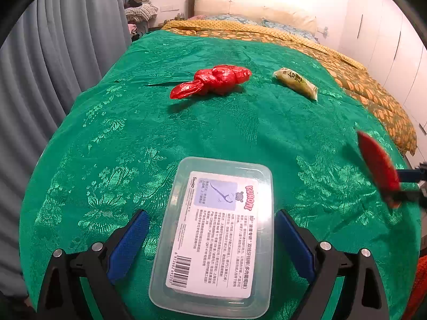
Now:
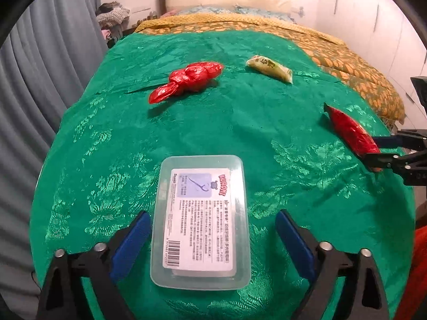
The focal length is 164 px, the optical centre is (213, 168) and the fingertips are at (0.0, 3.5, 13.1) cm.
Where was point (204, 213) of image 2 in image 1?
[224, 228]
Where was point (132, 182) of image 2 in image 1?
[139, 179]
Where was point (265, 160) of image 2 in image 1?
[288, 176]
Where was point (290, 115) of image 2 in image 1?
[315, 133]
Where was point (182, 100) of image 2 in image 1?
[205, 101]
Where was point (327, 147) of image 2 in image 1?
[349, 170]
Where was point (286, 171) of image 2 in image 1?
[309, 190]
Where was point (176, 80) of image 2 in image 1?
[202, 78]
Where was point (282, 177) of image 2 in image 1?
[305, 196]
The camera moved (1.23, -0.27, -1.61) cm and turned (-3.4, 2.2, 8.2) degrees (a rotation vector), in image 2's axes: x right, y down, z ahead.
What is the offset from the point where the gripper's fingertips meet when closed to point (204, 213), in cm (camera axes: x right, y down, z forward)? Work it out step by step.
Same point in image 1: (224, 228)
Lens distortion: small
With the camera's turn undone = (224, 228) rotated by (3.4, -2.2, -8.2) degrees = (225, 215)
Disparity in x = 225 - 204 = 21 px
Pixels from centre = 225 - 213 = 12 px
Depth = (focal length × move right - pixels from centre × move ahead) / disparity = (164 × 1.23 - 12 × (-1.61)) / 21 = (201.72 - (-19.32)) / 21 = 221.04 / 21 = 10.5 cm
Right of the camera = (x - centre x) × depth / focal length = (204 - 213) × 10.5 / 164 = -0.6 cm
Down from the camera = (y - centre y) × depth / focal length = (213 - 168) × 10.5 / 164 = 2.9 cm
From the fingertips = (right, down, depth) - fingertips = (-0.6, 2.9, 10.5) - (0.0, 3.5, 13.1) = (-0.6, -0.6, -2.6) cm
Would the fingertips close on that exact spot? maybe
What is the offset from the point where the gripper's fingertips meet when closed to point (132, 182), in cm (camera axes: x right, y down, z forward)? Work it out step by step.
Same point in image 1: (139, 179)
Lens distortion: small
With the camera's turn undone = (139, 179) rotated by (3.4, -2.2, -8.2) degrees = (133, 180)
Disparity in y = 180 - 182 = -2 px, too small to triangulate
Depth ≈ 14.4 cm
Right of the camera ≈ -7.8 cm
Down from the camera ≈ 1.4 cm
From the fingertips = (right, down, depth) - fingertips = (-7.8, 1.4, 14.4) - (0.0, 3.5, 13.1) = (-7.8, -2.1, 1.3) cm
Would the fingertips close on that exact spot? no
